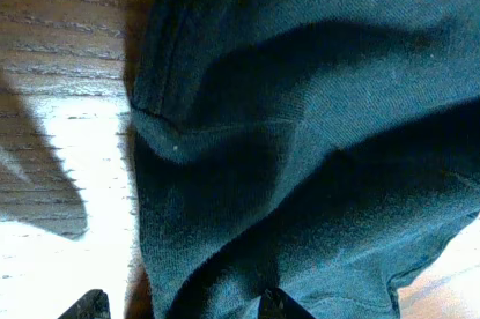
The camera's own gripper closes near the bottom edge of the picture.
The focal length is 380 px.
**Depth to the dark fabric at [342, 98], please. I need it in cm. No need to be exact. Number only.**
10

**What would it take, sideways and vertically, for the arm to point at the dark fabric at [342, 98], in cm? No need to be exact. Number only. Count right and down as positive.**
4, -5

